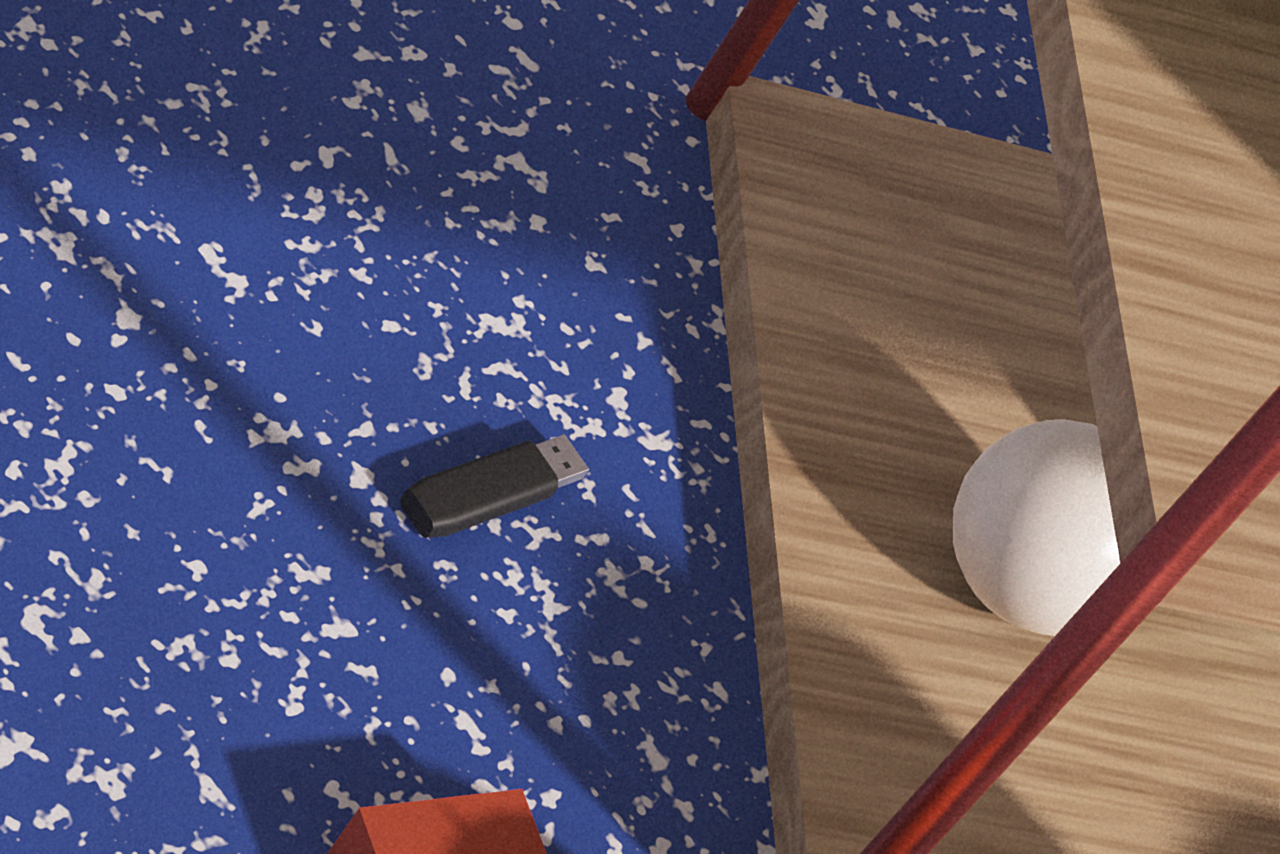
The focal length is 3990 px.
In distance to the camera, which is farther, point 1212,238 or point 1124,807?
point 1124,807

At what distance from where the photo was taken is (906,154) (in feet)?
3.780

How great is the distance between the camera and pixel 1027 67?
1.224 m

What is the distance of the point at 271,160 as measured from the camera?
3.506 feet

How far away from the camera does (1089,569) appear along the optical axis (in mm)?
1020

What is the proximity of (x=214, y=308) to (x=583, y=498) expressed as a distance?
108mm

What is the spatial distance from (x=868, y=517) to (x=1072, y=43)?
0.563 ft

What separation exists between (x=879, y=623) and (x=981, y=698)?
0.033 metres

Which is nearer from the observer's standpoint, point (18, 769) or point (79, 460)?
point (18, 769)

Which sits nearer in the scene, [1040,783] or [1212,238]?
[1212,238]

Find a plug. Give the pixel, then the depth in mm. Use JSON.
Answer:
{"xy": [491, 486], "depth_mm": 1021}

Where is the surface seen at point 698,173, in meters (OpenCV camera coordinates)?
(0.017, -0.072, 1.135)

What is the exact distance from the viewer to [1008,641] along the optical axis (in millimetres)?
1055

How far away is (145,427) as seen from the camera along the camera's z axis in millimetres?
997

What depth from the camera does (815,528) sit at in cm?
105.0

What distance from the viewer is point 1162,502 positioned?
33.81 inches

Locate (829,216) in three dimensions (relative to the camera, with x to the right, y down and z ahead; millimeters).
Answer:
(53, -59, 1123)

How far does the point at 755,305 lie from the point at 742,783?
5.80 inches
